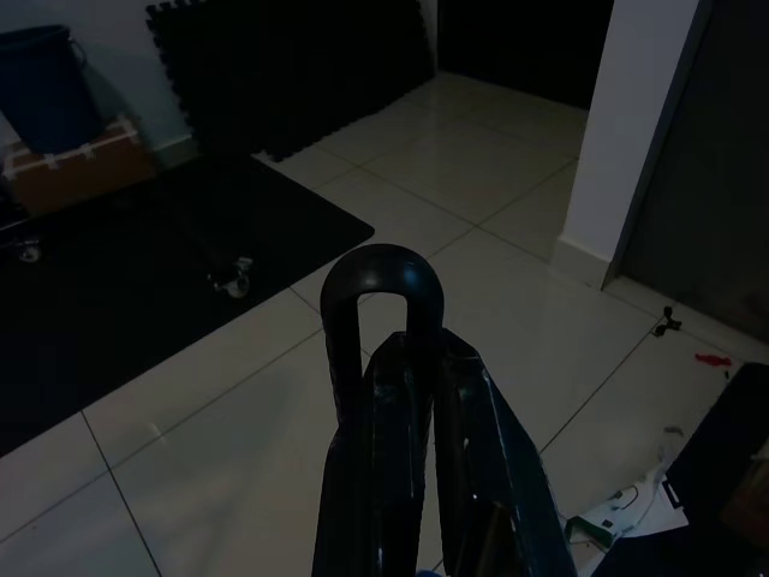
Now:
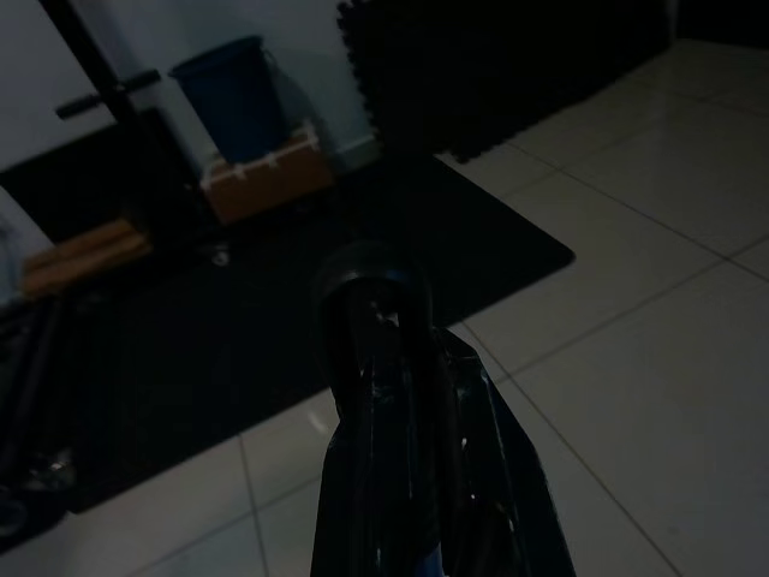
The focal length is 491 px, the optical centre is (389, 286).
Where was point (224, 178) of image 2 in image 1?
[32, 167]
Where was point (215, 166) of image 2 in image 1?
[18, 157]
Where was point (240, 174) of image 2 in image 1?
[52, 164]
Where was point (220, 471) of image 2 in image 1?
[64, 444]
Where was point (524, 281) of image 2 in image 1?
[337, 253]
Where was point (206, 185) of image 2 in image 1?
[9, 175]
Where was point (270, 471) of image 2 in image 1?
[121, 433]
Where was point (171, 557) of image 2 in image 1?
[17, 529]
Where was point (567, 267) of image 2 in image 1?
[369, 239]
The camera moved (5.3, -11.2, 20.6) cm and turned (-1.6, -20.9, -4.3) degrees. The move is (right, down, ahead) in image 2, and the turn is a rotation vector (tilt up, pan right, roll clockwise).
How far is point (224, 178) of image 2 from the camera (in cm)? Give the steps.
Same point in image 1: (32, 167)
Lens distortion: small
With the camera's turn undone = (32, 167) rotated by (1.6, 20.9, 4.3) degrees = (263, 156)
Parallax in x = 263 - 224 = 39 px
Pixels from centre = 263 - 389 = -126 px
Depth = (focal length * move right - pixels from centre * move ahead) / parallax = (491 * 5.3 - (-126) * 20.6) / 39 = (2602.3 - (-2595.6)) / 39 = 5197.9 / 39 = 133.3 cm
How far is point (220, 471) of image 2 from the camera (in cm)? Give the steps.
Same point in image 1: (64, 444)
Lens distortion: small
With the camera's turn undone = (64, 444) rotated by (1.6, 20.9, 4.3) degrees = (272, 392)
Parallax in y = 392 - 471 = -79 px
Pixels from centre = 392 - 286 = 106 px
Depth = (focal length * move down - pixels from centre * move ahead) / parallax = (491 * (-11.2) - 106 * 20.6) / (-79) = (-5499.2 - 2183.6) / (-79) = -7682.8 / (-79) = 97.3 cm
